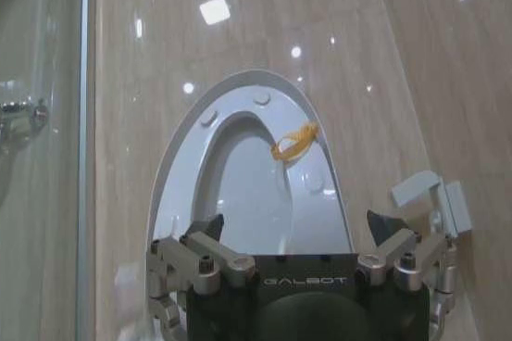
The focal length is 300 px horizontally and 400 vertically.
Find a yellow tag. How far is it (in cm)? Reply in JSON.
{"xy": [305, 134], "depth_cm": 57.9}
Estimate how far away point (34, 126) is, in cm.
106.9
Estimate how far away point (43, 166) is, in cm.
102.2
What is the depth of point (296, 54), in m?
1.00
